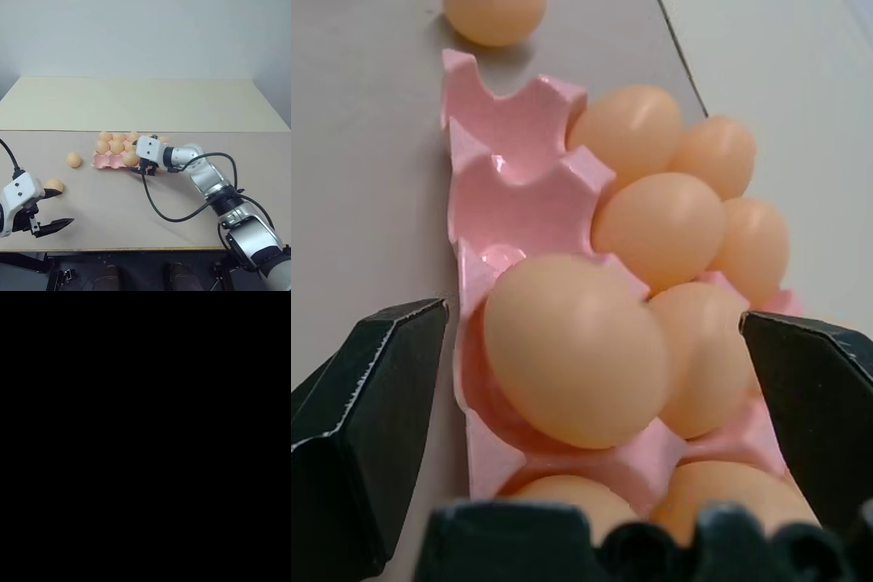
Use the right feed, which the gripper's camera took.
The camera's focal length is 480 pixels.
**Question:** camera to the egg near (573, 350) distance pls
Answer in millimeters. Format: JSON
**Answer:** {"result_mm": 102}

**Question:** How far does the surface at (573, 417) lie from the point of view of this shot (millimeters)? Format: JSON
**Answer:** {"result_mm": 106}

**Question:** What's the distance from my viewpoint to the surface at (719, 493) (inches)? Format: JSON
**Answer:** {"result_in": 4.7}

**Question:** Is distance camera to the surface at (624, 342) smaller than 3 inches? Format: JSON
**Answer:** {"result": false}

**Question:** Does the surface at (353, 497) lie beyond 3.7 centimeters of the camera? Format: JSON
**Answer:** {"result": true}

